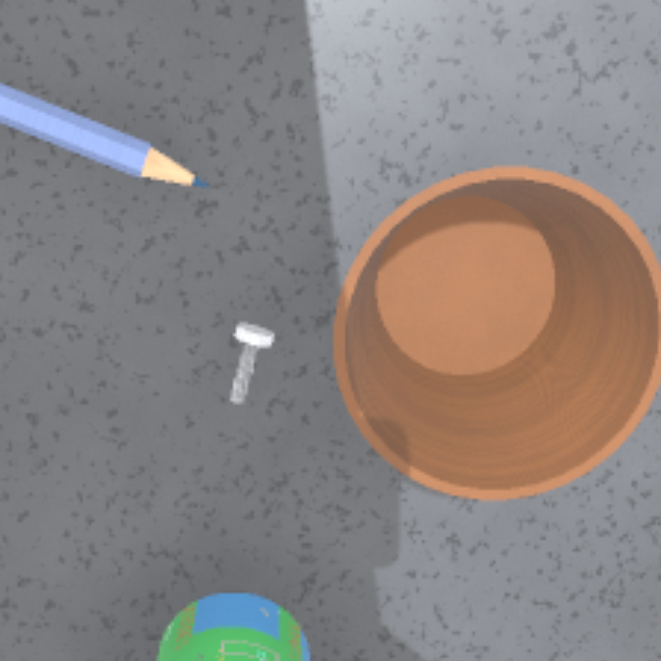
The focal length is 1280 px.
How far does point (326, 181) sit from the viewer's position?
408mm

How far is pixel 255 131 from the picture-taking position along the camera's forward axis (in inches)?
15.88

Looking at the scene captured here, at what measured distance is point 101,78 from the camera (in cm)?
39.8

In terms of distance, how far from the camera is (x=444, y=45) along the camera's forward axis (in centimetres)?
40.0

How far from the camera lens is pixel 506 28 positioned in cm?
39.9
